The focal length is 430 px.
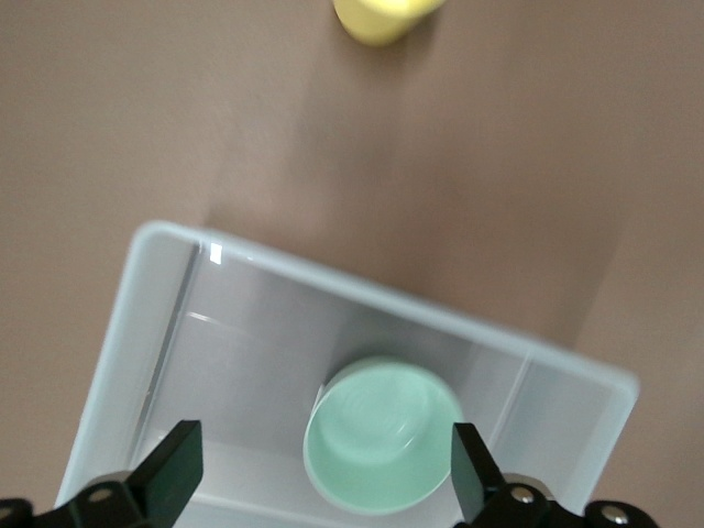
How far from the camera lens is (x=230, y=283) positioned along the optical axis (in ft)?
1.029

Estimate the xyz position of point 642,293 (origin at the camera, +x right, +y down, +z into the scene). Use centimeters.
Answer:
(24.2, 2.1, 35.6)

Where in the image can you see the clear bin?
[150,330]

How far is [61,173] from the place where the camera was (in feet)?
0.933

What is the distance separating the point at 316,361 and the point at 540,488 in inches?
9.36

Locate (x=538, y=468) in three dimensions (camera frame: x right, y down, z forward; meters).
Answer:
(0.148, 0.161, 0.342)

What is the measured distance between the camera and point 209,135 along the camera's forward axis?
0.291 metres

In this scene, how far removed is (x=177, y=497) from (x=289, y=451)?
228 mm

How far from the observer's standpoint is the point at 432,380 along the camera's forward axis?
0.337 meters

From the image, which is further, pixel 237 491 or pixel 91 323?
pixel 237 491

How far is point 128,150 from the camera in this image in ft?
0.941

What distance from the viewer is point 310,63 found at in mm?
292

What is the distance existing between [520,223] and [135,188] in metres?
0.285

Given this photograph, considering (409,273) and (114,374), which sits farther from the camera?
(409,273)

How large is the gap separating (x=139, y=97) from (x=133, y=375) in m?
0.185

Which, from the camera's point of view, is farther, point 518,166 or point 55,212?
point 518,166

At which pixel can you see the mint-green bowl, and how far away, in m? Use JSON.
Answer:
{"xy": [385, 435], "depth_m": 0.343}

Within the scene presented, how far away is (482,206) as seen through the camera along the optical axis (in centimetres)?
32.8

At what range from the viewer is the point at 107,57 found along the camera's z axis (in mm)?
275
